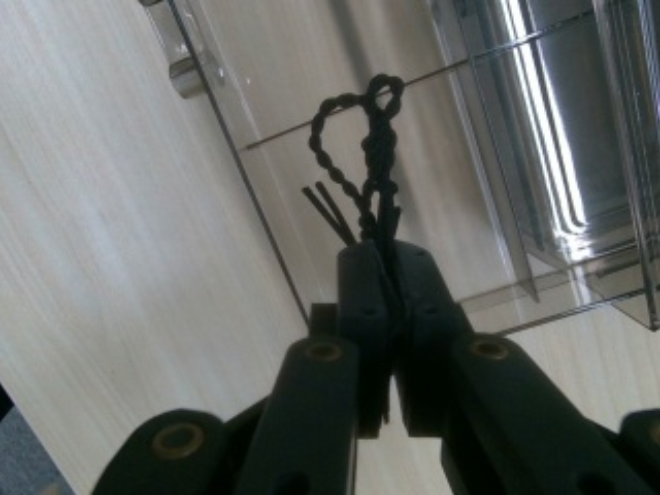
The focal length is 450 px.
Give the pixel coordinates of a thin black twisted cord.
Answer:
(368, 155)

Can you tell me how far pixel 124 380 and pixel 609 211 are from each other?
0.264m

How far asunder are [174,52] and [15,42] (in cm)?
6.8

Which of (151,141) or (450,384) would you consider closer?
(450,384)

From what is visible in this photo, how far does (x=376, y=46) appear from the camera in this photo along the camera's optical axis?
195mm

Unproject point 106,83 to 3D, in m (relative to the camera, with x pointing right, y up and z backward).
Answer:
(-0.099, 0.073, -0.200)

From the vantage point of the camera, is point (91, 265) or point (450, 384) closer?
point (450, 384)

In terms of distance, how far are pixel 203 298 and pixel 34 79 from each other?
0.124 meters

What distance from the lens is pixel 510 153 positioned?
0.207m

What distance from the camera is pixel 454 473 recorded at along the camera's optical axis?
0.232ft

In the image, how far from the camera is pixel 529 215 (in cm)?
21.5

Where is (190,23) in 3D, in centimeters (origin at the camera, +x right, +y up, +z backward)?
(-6.0, 9.6, -19.3)

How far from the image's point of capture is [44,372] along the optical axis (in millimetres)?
242

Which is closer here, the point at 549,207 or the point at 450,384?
the point at 450,384

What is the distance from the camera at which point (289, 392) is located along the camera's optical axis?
0.206 feet

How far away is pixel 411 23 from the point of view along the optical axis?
0.634ft

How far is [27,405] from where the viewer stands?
9.78 inches

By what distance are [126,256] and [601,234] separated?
0.767 ft
